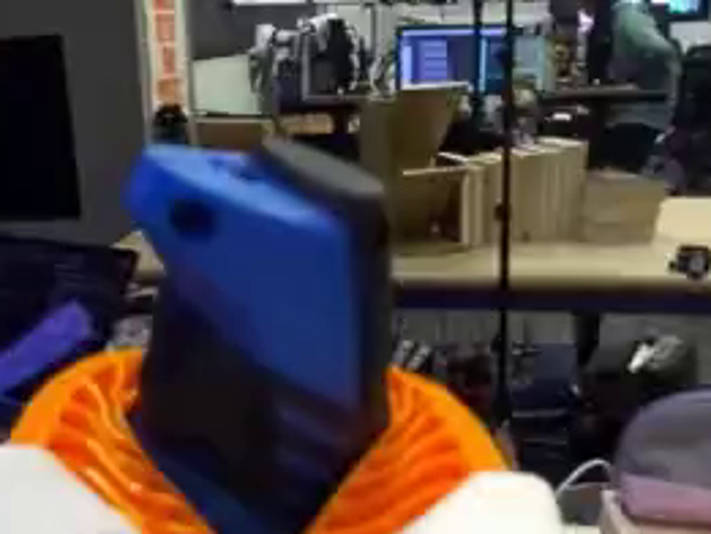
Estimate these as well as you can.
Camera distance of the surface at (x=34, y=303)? approx. 1.09 m
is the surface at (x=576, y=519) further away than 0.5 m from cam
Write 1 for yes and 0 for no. 1
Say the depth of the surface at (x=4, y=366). approx. 1.06 m
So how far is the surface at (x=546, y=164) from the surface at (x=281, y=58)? approx. 1.70 m
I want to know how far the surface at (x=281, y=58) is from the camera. approx. 3.67 m
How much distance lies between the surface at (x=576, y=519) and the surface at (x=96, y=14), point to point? approx. 2.26 m
